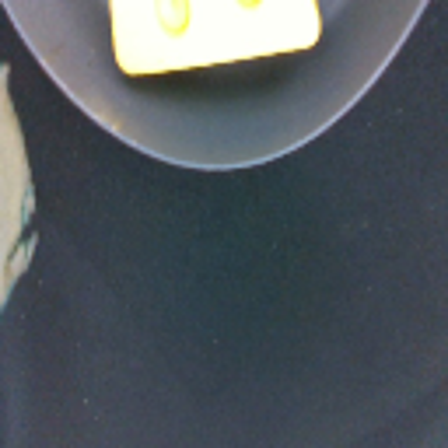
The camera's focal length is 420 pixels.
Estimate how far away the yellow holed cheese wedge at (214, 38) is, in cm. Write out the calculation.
Actual size ~ 5.2 cm
Endpoints: (113, 38), (320, 38)
Size in pixels = 320 - 113 = 207 px
Depth = focal length * actual size / size in pixels = 420 * 5.2 / 207 = 10.6 cm
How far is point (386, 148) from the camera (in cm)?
13.7
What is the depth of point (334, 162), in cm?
13.8
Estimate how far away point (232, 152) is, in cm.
11.4
